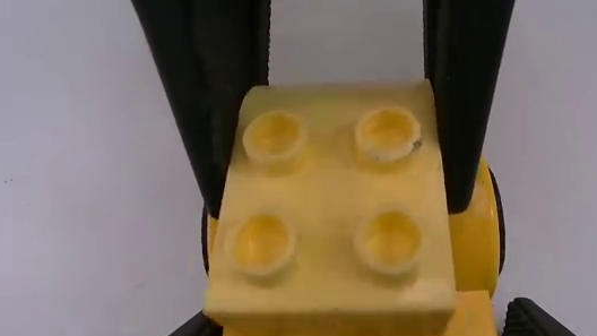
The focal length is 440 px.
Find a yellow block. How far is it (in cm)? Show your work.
Position in the image: (331, 248)
Endpoints: (221, 211), (446, 209)
Span in pixels = sqrt((446 - 221)^2 + (211 - 209)^2) = 225 px
Actual span: about 3.5 cm
Depth = focal length * actual span / span in pixels = 440 * 3.5 / 225 = 6.8 cm
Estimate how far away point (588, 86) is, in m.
0.14
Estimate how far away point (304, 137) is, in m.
0.07
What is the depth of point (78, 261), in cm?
11.0
